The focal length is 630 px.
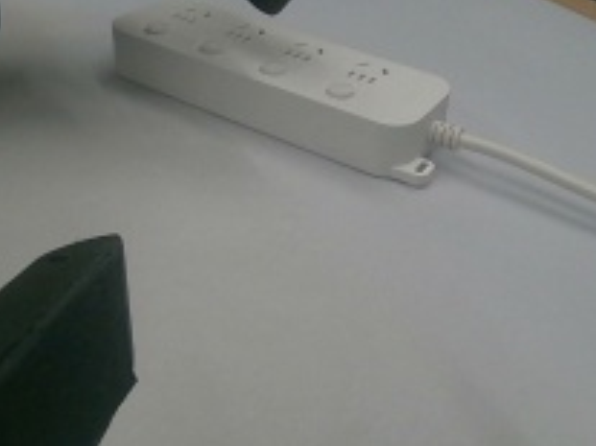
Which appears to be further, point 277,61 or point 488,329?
point 277,61

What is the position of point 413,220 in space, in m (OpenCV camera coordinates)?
(0.054, -0.001, 0.289)

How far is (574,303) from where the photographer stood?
252 millimetres

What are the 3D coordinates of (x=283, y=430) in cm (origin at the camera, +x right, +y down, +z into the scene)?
(-0.4, 6.6, 19.9)

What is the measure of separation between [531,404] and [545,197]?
0.132 meters

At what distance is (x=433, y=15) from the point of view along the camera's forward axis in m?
0.509

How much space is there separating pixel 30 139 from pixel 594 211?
28.6cm

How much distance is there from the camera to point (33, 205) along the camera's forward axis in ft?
0.922

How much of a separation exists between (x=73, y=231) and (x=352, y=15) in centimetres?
31.4

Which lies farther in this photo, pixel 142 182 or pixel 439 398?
pixel 142 182

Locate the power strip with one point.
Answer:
(277, 84)

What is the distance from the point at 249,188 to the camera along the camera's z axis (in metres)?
0.302

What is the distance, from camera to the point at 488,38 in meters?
0.476

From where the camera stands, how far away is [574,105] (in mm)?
396

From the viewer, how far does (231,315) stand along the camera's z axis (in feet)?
0.777

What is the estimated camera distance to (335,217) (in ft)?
0.946

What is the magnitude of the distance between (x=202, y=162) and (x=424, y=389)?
0.163 m

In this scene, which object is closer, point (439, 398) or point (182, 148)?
point (439, 398)
